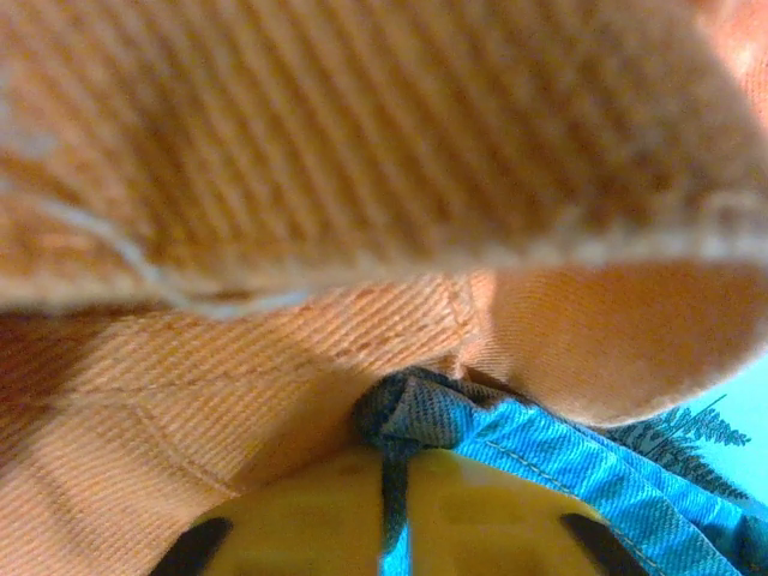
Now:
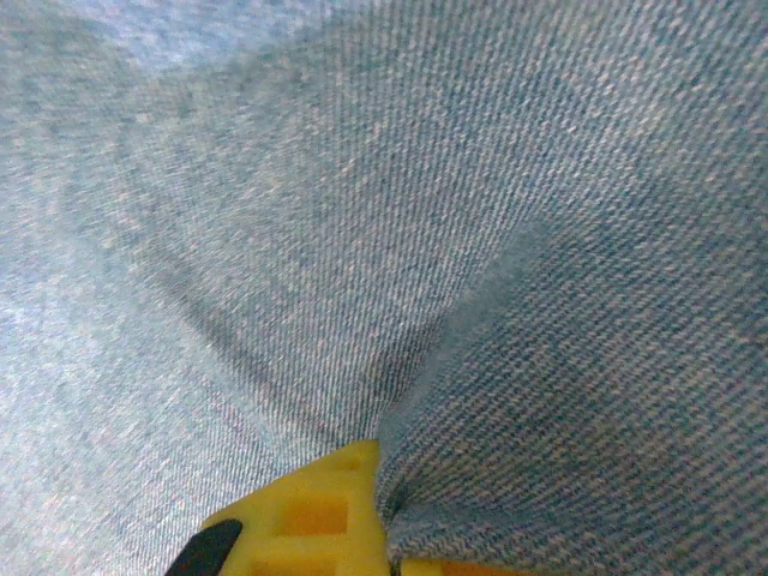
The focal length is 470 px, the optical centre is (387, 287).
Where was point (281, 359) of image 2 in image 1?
out of view
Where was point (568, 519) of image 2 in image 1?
on the gripper
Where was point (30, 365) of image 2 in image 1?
out of view
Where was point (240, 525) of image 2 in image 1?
on the gripper
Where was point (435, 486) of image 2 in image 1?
on the gripper
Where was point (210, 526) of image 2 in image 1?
on the gripper
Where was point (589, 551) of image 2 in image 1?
on the gripper
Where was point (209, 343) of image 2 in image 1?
out of view
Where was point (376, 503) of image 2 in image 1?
on the gripper
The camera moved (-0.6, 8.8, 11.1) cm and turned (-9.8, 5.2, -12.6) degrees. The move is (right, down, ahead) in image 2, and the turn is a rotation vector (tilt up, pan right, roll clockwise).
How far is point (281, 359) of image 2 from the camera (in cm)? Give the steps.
Same point in image 1: out of view, so can't triangulate
Depth ~ 11.8 cm
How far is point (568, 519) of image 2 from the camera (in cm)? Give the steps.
Same point in image 1: it moves with the camera, so can't triangulate
Depth ~ 6.2 cm
